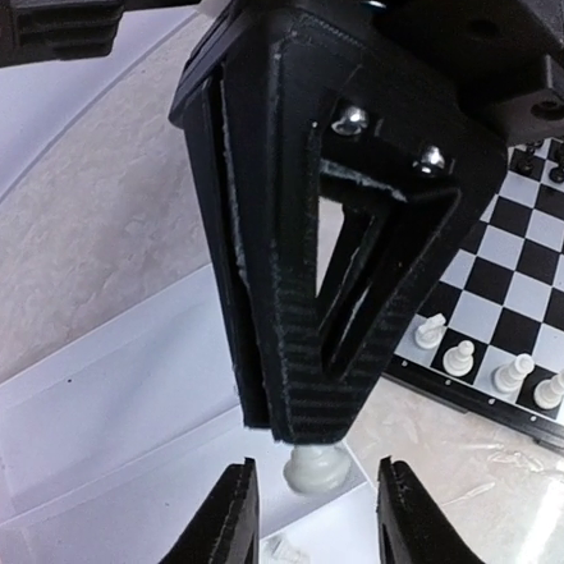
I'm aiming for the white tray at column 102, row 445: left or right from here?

left

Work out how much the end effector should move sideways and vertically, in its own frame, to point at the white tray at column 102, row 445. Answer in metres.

0.155 metres left, 0.166 metres down

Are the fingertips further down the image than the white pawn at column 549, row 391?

yes

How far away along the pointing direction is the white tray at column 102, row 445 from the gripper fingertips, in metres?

0.139 metres

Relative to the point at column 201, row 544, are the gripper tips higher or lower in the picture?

higher

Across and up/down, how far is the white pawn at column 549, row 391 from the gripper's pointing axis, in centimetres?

15.1 centimetres right, 10.1 centimetres down

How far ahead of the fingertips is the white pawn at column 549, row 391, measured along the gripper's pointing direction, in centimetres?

12.6 centimetres

